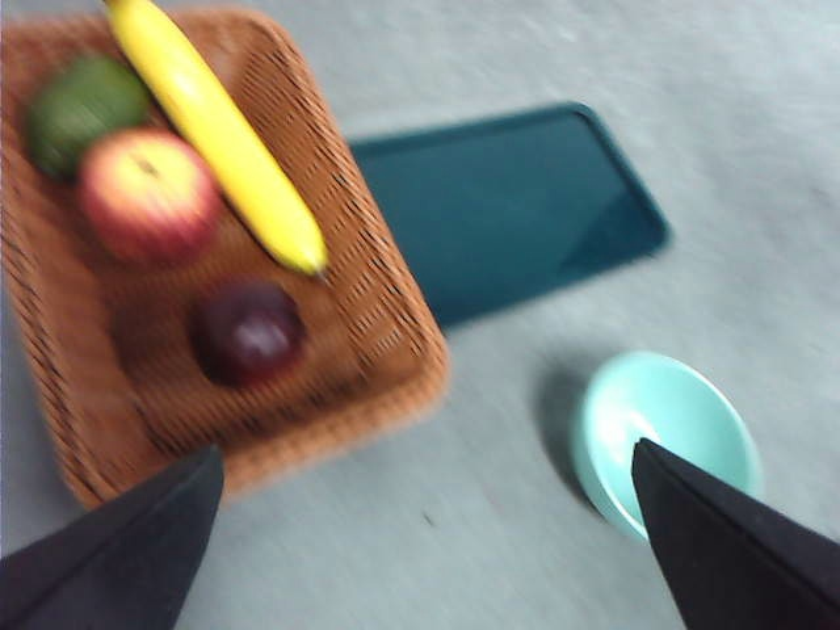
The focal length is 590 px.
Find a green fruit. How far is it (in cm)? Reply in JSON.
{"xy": [83, 108], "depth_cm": 33.8}
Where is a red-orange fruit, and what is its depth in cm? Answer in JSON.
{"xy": [146, 196], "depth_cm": 31.2}
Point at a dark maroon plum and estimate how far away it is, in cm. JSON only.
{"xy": [247, 332], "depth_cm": 30.4}
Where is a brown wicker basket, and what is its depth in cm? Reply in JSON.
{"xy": [395, 316], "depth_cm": 35.8}
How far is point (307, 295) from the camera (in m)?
0.390
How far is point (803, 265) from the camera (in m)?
0.570
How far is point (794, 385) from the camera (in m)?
0.502
